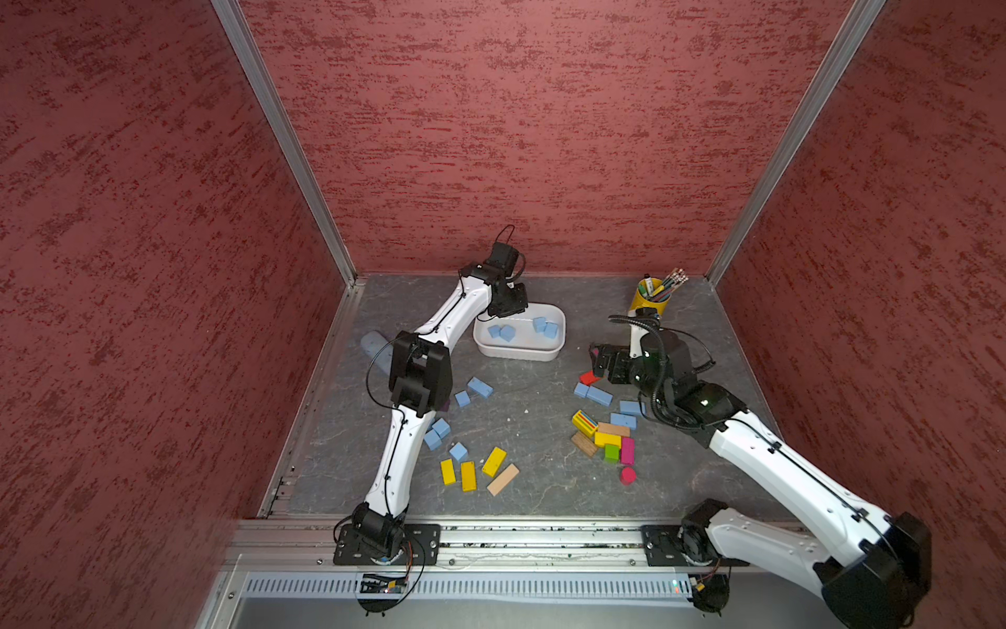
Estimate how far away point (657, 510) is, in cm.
80.6
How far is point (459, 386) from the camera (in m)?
0.982
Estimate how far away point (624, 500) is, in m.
0.815
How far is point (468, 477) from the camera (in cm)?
83.2
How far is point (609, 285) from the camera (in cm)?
121.2
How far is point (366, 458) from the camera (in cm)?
86.9
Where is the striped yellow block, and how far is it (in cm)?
(582, 421), 89.9 cm
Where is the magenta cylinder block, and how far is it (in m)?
(627, 476), 0.828 m
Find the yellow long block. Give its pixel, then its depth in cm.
(493, 463), 85.0 cm
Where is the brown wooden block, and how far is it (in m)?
(579, 438), 0.886 m
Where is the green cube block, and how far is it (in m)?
(611, 455), 0.846 m
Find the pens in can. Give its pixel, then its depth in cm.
(660, 292), 101.6 cm
